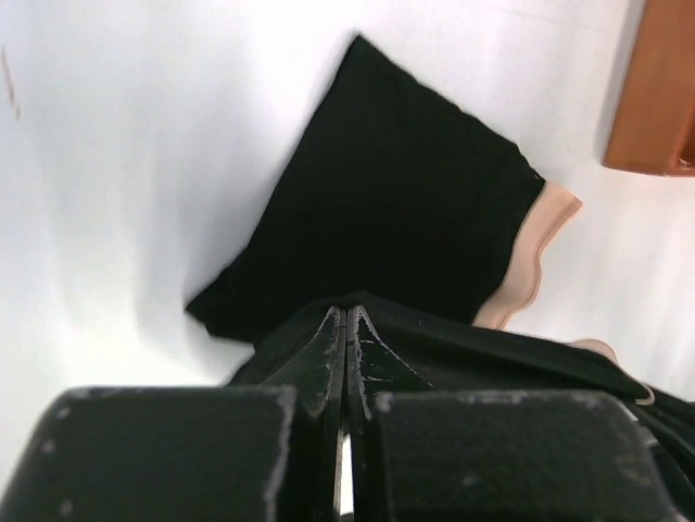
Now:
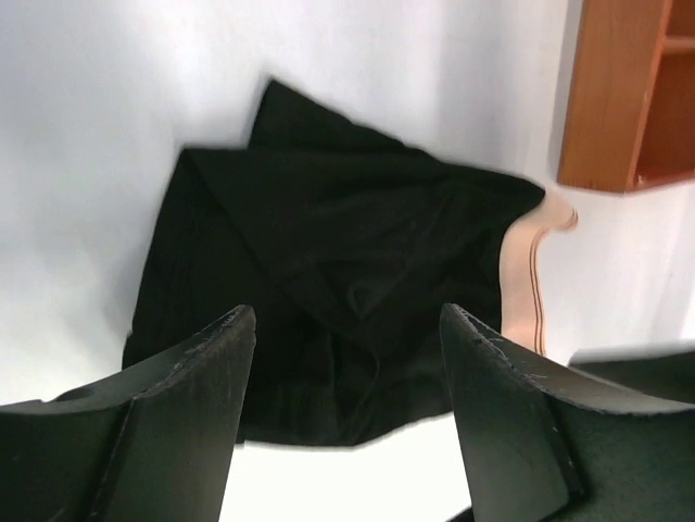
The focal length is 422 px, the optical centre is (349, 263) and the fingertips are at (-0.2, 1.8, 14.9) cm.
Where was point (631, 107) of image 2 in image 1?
[681, 91]
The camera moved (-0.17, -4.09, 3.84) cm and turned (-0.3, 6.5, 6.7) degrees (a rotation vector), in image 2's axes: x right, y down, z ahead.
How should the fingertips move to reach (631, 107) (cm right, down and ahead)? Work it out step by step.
In image 1: (681, 91)
Lens distortion: small
Without the rotation = (681, 91) rotated by (0.3, -6.5, -6.7) degrees = (590, 69)
Disparity in x = 590 - 631 = -41 px
Pixels from centre = 590 - 349 = 241 px
Depth = (focal length * move right - pixels from centre * move ahead) / disparity = (422 * (-0.17) - 241 * 3.84) / (-41) = (-71.74 - 925.44) / (-41) = -997.18 / (-41) = 24.3 cm
Right of the camera ≈ 16.6 cm
Down from the camera ≈ -9.2 cm
Offset = (right, down, depth) - fingertips = (16.6, -9.2, 24.3) - (-0.2, 1.8, 14.9) = (16.8, -11.0, 9.4) cm
Is that point where the fingertips would close? no
